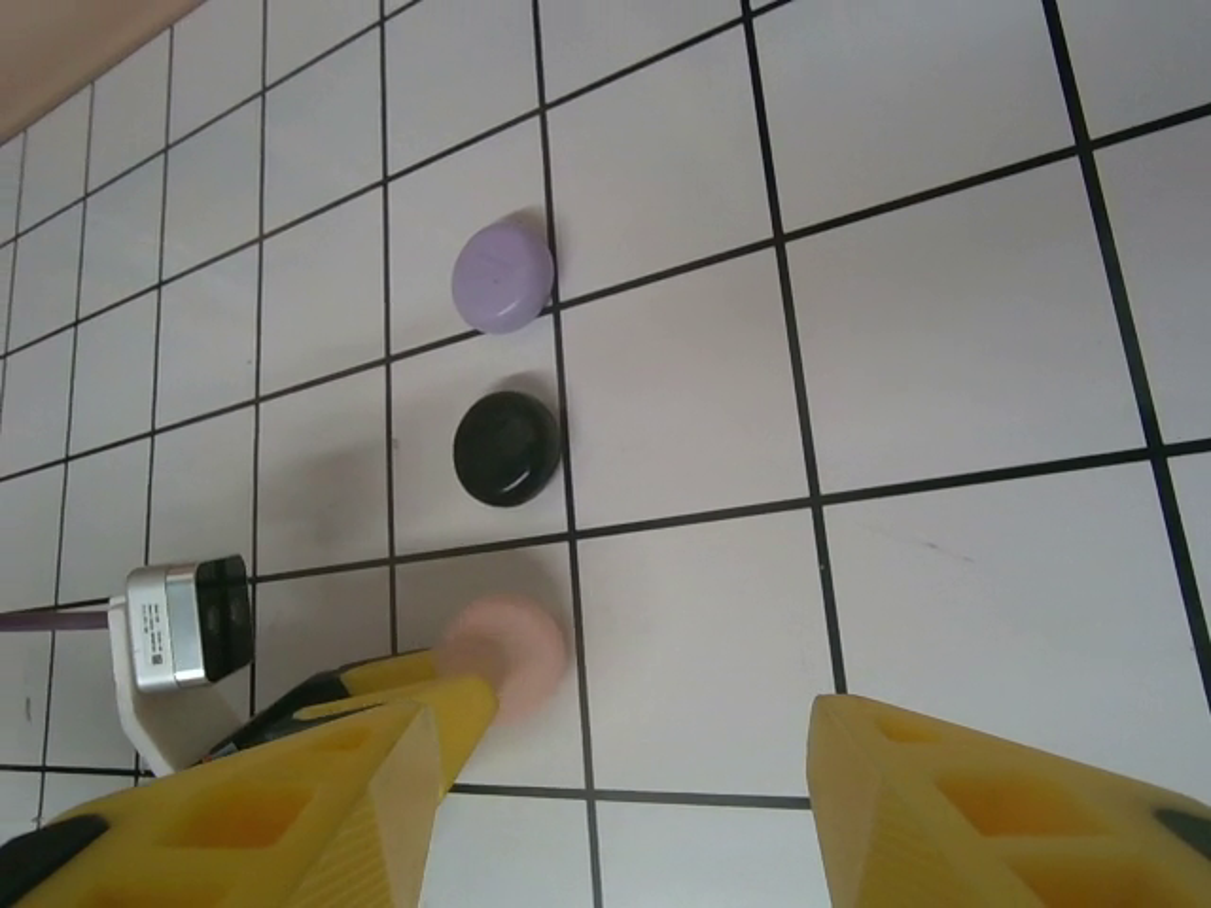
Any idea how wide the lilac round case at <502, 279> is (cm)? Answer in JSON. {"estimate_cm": 4.8}
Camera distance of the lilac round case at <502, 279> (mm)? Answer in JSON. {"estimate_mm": 319}
